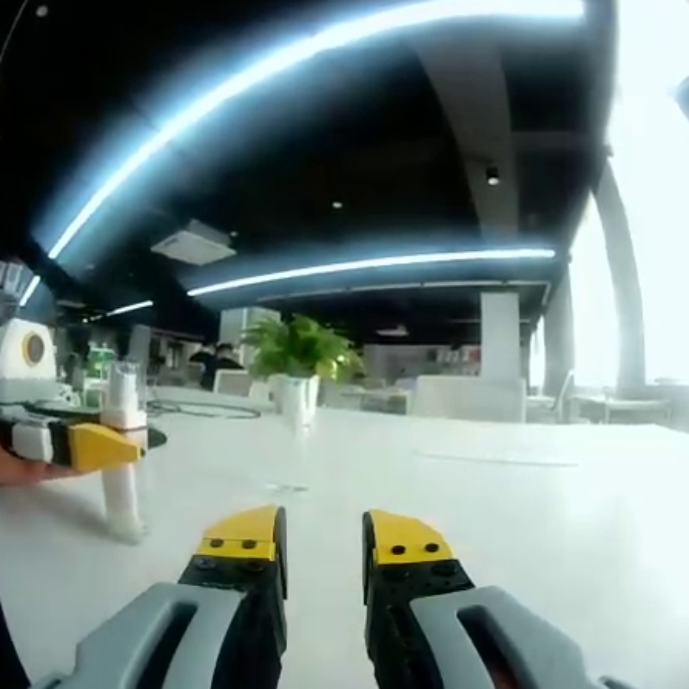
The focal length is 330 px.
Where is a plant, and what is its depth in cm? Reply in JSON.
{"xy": [299, 346], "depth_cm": 94.7}
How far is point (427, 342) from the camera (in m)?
5.33
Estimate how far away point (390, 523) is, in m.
0.09
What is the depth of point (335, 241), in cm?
374.6
